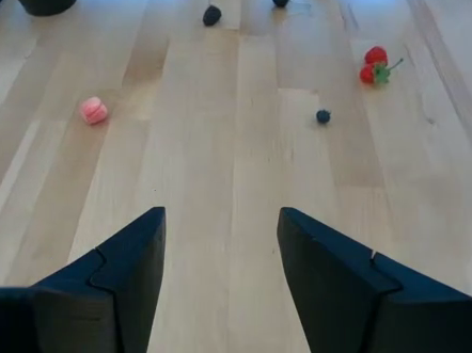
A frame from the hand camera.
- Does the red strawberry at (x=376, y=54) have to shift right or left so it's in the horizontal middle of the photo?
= left
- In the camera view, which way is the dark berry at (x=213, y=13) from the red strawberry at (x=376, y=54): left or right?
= left
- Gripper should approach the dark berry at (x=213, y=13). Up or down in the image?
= up
